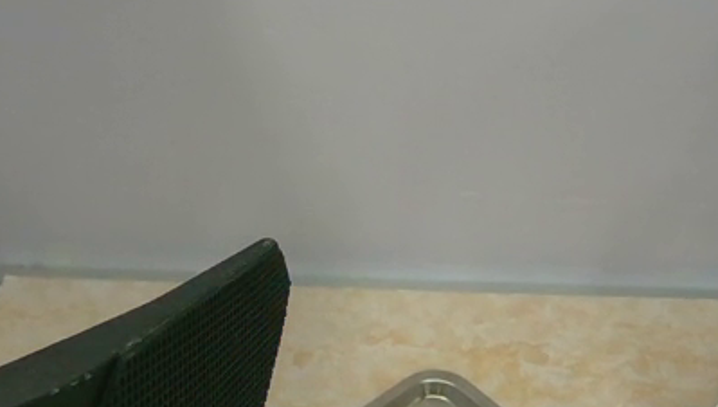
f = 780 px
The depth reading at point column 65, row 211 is 0.750 m.
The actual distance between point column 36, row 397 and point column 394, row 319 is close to 0.647 m.
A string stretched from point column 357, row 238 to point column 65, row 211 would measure 0.257 m.
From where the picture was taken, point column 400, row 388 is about 0.647 m away.
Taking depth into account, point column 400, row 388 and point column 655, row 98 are 0.339 m apart.
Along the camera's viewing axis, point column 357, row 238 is 0.764 m out.
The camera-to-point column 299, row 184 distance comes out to 0.729 m.
